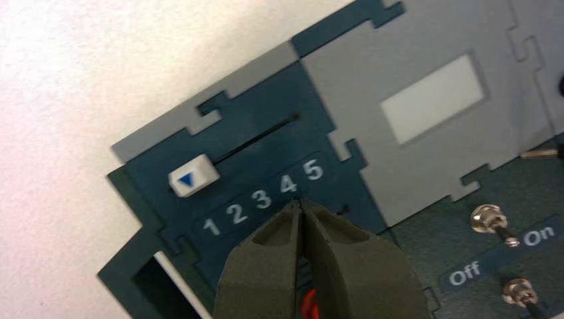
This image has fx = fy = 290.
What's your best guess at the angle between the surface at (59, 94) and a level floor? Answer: 0°.
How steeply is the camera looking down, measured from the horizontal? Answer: 78°.
